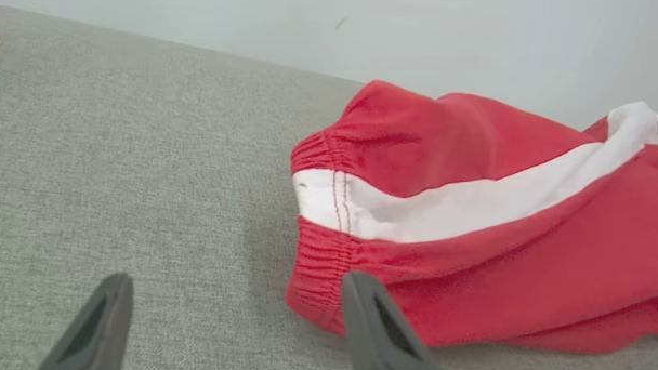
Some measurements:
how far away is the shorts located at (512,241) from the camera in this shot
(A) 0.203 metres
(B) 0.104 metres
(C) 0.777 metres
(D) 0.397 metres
A
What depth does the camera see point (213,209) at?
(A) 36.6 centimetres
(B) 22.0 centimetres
B
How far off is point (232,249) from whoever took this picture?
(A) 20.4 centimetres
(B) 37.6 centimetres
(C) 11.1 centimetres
A
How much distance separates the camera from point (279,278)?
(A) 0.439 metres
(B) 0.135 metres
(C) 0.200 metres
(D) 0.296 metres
C
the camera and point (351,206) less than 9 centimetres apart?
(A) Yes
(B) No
B
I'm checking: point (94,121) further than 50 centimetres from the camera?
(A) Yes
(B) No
B
